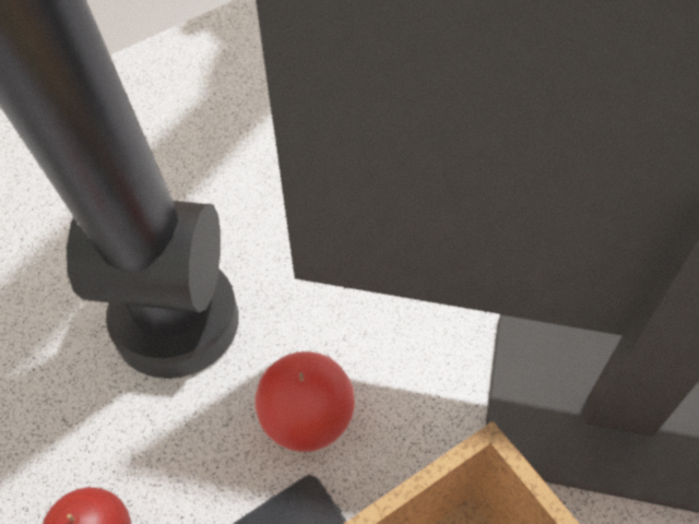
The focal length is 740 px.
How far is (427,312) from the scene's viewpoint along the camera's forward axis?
0.702m

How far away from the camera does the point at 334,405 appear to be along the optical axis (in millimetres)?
578

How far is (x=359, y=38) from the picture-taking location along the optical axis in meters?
0.385

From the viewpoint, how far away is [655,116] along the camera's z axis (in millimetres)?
385

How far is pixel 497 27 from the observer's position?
36.2 cm

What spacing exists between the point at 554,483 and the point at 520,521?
0.292 ft

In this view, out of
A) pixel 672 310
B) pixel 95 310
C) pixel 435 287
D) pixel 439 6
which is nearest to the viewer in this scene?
pixel 439 6

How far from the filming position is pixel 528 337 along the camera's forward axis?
67.3cm

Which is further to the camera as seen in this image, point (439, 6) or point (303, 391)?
point (303, 391)

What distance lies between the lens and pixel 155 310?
61.5cm

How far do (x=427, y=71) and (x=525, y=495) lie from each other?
0.939 ft

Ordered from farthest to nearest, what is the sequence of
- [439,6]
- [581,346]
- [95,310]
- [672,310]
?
1. [95,310]
2. [581,346]
3. [672,310]
4. [439,6]

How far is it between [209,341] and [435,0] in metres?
0.388

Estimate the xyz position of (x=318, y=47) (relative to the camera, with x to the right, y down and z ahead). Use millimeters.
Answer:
(-17, -115, 396)

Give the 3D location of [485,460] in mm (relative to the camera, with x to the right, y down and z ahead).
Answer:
(97, 142, 526)

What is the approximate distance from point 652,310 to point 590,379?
181mm

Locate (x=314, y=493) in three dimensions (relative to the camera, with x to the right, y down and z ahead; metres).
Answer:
(-0.029, 0.188, 0.595)

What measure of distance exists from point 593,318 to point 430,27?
273 mm

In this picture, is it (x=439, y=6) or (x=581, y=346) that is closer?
(x=439, y=6)

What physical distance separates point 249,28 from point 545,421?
0.625 m

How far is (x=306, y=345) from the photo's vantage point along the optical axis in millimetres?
684

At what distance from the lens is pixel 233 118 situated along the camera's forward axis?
0.861 m

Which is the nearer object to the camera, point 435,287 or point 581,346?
point 435,287
